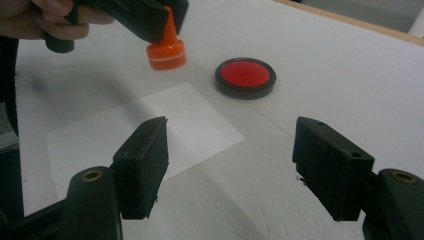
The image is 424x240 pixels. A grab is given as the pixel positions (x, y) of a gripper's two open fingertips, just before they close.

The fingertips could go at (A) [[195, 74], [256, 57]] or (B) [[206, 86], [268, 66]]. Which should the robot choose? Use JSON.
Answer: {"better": "B", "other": "slips"}

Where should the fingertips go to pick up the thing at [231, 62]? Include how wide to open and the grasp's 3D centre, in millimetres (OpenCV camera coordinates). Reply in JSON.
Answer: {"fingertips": [[206, 76], [284, 83]], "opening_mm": 90, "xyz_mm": [38, -46, 252]}

